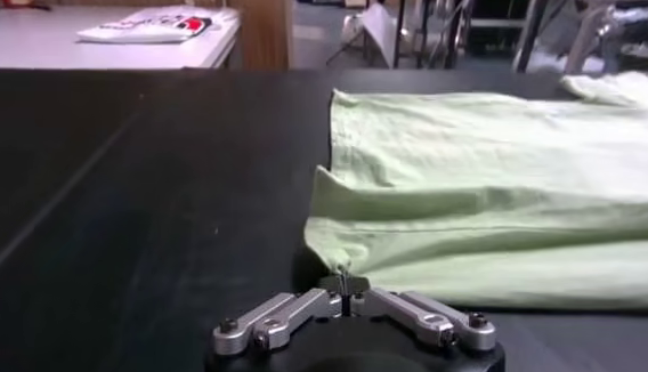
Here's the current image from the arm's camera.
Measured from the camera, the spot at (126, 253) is 0.245 metres away.
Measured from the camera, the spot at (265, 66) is 1.077 metres away.
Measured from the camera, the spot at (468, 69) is 3.217 metres away.
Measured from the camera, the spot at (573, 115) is 0.426 metres away.
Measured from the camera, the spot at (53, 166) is 0.335 metres away.
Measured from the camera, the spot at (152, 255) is 0.245 metres away.
